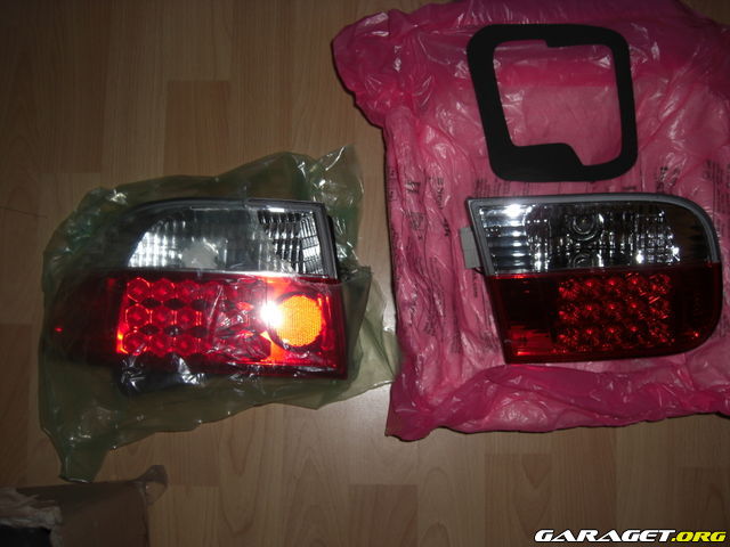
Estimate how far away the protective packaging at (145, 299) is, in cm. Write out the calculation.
Edge pixels: (39, 371), (382, 299)
Actual size ≈ 33.0 cm
Apparent size = √((382 − 39)² + (371 − 299)²) = 350 px
Focal length ≈ 800 px
Depth = focal length × actual size / apparent size = 800 × 33.0 / 350 = 75.4 cm
